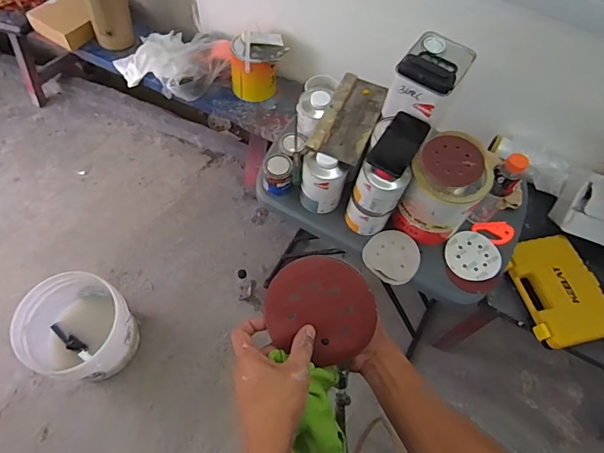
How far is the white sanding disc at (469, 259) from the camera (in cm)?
96.8
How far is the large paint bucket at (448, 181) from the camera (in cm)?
92.7
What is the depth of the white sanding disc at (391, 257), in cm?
96.1
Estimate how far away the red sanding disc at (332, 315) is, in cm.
45.8
